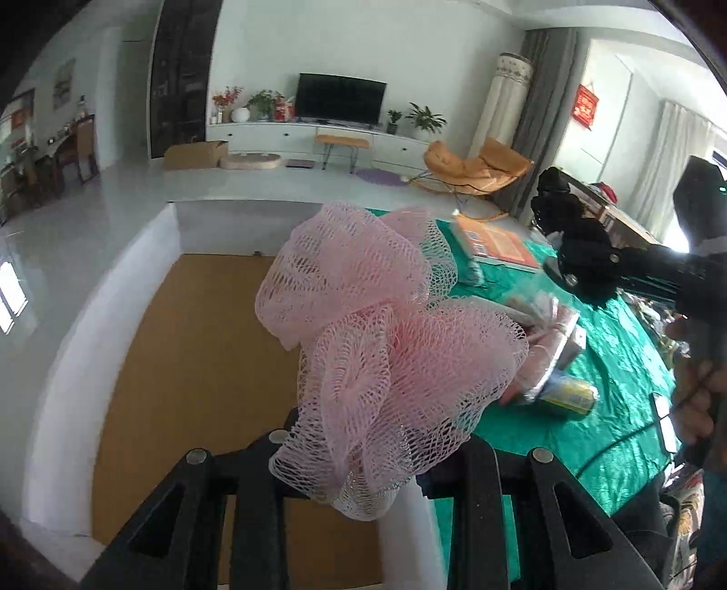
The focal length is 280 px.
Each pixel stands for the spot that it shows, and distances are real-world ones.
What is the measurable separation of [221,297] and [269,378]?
148 mm

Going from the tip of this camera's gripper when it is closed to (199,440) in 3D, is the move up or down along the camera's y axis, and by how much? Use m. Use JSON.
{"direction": "down", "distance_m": 0.093}

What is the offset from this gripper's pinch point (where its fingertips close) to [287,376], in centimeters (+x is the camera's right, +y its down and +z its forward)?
(-8.9, 3.8, 16.5)

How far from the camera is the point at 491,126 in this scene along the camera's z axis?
7.104 feet

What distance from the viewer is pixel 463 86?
2.063m

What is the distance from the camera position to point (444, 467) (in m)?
0.072

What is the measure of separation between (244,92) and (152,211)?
158.9cm

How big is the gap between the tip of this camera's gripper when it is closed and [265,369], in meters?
0.203

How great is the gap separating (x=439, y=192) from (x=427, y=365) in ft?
8.343

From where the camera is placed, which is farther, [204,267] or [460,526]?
[204,267]

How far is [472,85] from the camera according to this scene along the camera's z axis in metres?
2.043

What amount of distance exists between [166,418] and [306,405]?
0.255 metres

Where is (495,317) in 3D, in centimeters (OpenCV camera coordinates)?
(4.0, 0.2, 8.2)

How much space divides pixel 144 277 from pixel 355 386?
1.237 feet

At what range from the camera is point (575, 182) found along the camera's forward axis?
5.745 ft

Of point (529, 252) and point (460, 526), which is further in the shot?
point (529, 252)

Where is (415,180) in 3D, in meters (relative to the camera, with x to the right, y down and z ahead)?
(0.430, -1.210, 2.356)

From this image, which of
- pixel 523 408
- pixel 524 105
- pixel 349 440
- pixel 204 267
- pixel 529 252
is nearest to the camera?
pixel 349 440

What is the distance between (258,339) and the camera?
32.1 centimetres

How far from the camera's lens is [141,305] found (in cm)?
28.5

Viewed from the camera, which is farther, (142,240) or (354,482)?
(142,240)

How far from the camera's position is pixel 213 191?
1.778 meters

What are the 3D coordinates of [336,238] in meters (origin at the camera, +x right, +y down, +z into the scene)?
(-0.011, -0.025, 0.095)

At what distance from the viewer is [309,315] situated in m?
0.089

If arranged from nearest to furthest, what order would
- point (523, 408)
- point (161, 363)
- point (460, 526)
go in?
1. point (460, 526)
2. point (161, 363)
3. point (523, 408)

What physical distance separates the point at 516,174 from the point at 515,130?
79.8cm

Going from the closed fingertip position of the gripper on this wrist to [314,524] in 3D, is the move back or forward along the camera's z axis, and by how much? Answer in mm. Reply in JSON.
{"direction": "forward", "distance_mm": 59}
